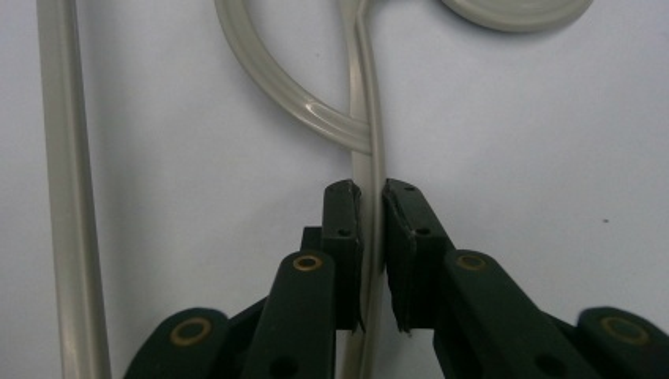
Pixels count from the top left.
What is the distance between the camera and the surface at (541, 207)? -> 11 centimeters
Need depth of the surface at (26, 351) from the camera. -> 11 centimeters
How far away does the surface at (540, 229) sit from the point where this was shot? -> 11 centimeters
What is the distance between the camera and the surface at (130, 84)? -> 12 centimeters
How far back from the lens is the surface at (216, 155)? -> 12 centimeters
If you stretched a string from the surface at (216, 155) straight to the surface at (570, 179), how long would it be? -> 12 centimeters
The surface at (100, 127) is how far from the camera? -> 12 centimeters
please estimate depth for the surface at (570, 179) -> 11 centimeters
